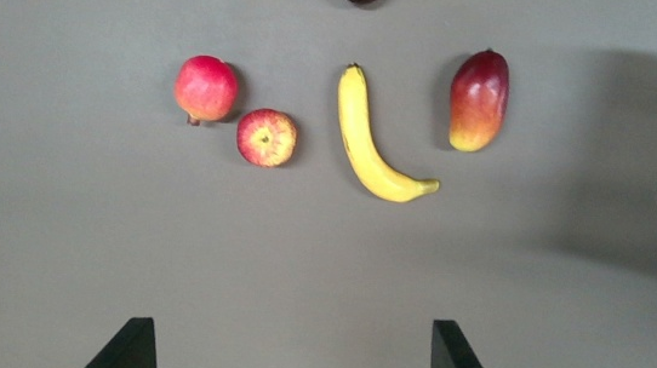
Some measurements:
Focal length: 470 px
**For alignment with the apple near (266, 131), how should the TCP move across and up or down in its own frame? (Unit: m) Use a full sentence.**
To center the apple near (266, 131) on the tool axis, the gripper moves 0.06 metres left and 0.07 metres up.

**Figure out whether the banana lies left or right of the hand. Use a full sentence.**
To line up with the banana, the gripper must shift right.

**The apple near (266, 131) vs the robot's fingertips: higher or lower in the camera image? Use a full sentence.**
In the camera image, the apple near (266, 131) appears higher than the robot's fingertips.

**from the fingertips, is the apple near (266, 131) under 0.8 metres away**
yes

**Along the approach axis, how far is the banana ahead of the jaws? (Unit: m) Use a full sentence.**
In the pointing direction, the distance still to close between the jaws and the banana is 0.42 metres.

